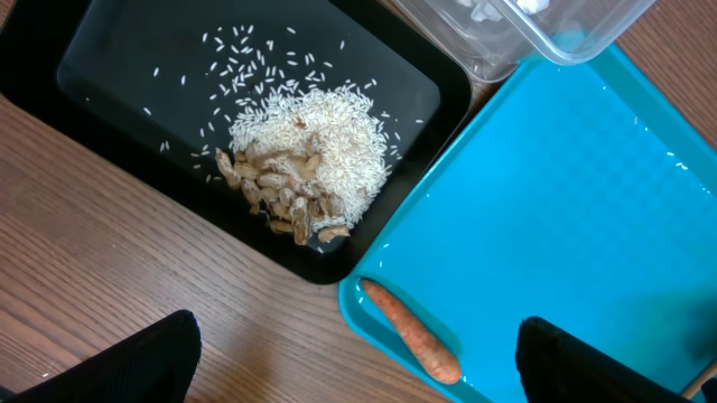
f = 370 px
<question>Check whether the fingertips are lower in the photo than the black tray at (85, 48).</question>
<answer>Yes.</answer>
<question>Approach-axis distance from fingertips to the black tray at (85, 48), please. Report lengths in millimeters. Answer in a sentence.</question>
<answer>The remaining forward travel before the fingers are even with the black tray at (85, 48) is 211 mm.</answer>
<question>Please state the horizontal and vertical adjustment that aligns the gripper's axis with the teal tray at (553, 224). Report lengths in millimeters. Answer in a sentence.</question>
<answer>The sideways and vertical offset from the gripper's axis to the teal tray at (553, 224) is 169 mm right and 83 mm down.</answer>
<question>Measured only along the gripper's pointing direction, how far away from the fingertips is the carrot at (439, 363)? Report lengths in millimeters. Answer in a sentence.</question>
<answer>Along the gripper's pointing direction, the carrot at (439, 363) lies ahead of the fingertips by 145 mm.</answer>
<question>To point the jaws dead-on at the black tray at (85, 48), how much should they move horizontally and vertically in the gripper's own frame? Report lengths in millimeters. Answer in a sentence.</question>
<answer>To center the black tray at (85, 48) on the tool axis, the gripper moves 197 mm left and 57 mm up.</answer>
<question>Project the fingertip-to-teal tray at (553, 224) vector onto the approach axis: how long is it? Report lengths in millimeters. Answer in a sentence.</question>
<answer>Only counting the approach direction, the teal tray at (553, 224) is forward of the fingertip plane by 203 mm.</answer>
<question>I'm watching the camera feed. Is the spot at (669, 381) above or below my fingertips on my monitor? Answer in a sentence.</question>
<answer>In the image, the spot at (669, 381) is below the fingertips.</answer>
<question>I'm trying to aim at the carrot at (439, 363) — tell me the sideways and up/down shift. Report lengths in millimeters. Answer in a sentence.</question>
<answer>To line the gripper up with the carrot at (439, 363), it should move 68 mm right and 185 mm down.</answer>
